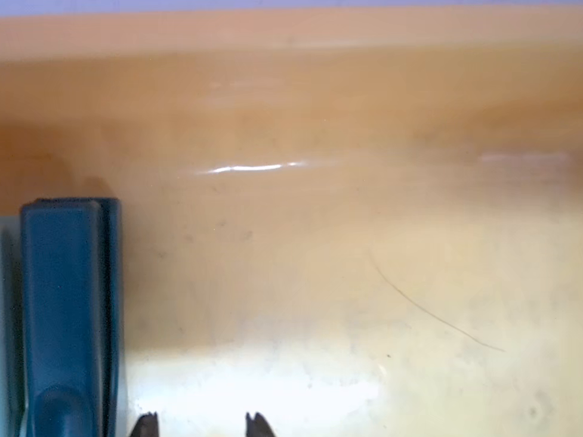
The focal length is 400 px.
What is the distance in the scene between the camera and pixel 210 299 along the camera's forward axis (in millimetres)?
141

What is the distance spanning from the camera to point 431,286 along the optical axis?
16.8 cm

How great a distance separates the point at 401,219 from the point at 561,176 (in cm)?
6.5

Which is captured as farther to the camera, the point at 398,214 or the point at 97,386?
the point at 398,214

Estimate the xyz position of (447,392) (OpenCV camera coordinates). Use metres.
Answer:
(0.057, 0.063, 0.175)

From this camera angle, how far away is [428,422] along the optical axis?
173 mm

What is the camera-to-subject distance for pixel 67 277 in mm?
97

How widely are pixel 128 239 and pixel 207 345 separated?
4.6 centimetres

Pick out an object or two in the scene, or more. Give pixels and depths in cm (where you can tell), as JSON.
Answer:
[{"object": "teal pliers", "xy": [64, 327], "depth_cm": 9.7}, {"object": "storage box", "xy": [182, 32]}]

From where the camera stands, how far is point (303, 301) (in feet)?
0.499

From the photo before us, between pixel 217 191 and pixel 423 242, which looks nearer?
pixel 217 191

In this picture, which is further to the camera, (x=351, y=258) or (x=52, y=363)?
(x=351, y=258)

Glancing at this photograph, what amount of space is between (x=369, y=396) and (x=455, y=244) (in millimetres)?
63

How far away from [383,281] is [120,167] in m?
0.104

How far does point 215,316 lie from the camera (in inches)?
5.60

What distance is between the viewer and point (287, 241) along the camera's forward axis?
0.148 metres

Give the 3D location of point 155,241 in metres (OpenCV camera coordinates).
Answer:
(-0.048, 0.008, 0.133)

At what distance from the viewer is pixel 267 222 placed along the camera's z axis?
145 mm
